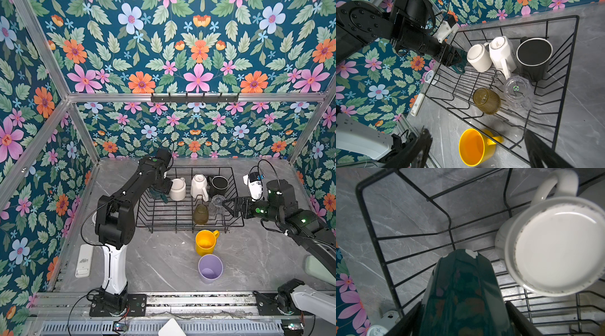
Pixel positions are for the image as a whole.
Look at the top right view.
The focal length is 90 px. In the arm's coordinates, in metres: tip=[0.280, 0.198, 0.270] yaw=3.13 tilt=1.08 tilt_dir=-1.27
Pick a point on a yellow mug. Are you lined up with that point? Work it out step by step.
Yellow mug: pixel (471, 146)
Where the gripper would land if lowered vertically: (518, 137)
Error right in the image ≈ -0.143 m
Error up in the image ≈ -0.023 m
Image right, in the arm's axes = (cos(yaw), sin(yaw)) = (cos(3.13), sin(3.13)) = (-1.000, 0.012)
Image up, in the arm's axes = (-sin(yaw), cos(yaw)) = (-0.012, -1.000)
Move = error right × image right + error up × image up = -0.143 × (-1.000, 0.012) + (-0.023) × (-0.012, -1.000) = (0.143, 0.021) m
New position = tip + move = (0.280, 0.198) + (0.143, 0.021) = (0.423, 0.219) m
Length of the move = √(0.143² + 0.021²) = 0.145 m
Lined up (within 0.02 m)? 0.145 ≥ 0.02, so no
